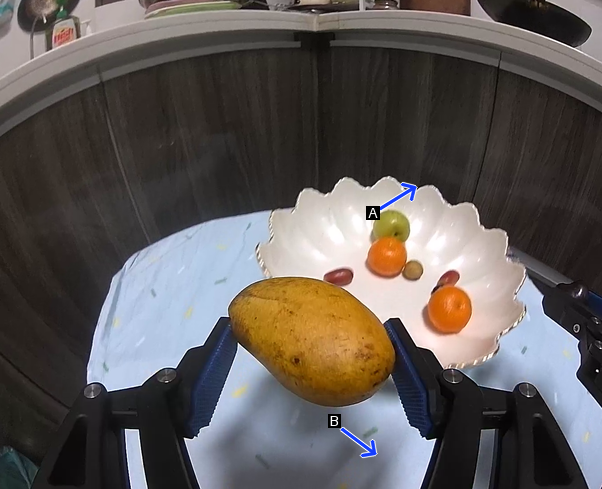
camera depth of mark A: 20 in
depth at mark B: 6 in
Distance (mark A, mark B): 19 in
